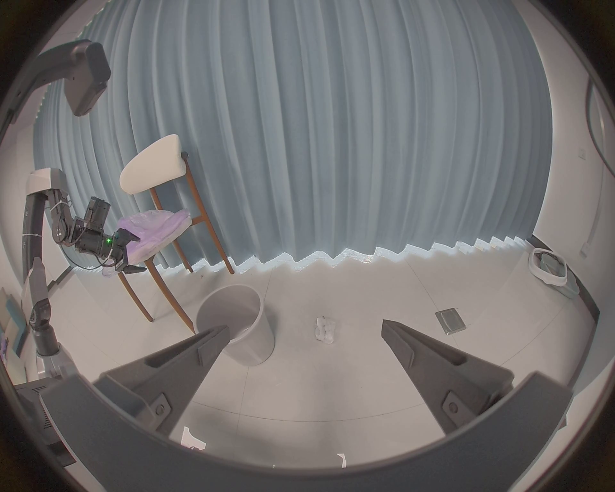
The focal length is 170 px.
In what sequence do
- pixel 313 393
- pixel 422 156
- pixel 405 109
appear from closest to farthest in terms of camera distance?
pixel 313 393 < pixel 405 109 < pixel 422 156

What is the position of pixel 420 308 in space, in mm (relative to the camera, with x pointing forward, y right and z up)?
(630, 506, -276)

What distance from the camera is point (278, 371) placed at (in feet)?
1.616

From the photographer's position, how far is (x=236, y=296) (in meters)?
0.552

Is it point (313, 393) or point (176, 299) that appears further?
point (176, 299)

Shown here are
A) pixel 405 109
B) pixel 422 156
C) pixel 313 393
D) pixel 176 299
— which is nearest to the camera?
pixel 313 393

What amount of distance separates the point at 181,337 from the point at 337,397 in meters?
0.709

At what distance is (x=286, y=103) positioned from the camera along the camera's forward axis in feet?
1.862

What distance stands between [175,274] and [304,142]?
1204 mm

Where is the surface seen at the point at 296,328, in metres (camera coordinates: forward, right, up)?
(0.637, -0.045, -0.333)

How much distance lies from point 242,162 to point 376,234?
2.529 ft

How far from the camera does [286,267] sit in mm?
994

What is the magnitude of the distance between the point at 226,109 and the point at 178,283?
3.458ft

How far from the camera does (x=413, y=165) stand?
0.673 metres

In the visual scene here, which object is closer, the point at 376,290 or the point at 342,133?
the point at 342,133

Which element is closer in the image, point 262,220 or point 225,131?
point 225,131

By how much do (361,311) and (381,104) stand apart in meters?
0.887

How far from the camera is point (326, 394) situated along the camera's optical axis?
1.361 ft

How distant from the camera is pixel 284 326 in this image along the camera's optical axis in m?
0.649

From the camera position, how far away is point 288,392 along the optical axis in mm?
427

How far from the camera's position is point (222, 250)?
901 millimetres

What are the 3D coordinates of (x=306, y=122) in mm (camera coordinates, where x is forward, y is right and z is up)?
(603, -5, 524)

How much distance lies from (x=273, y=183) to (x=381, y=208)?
1.861 ft
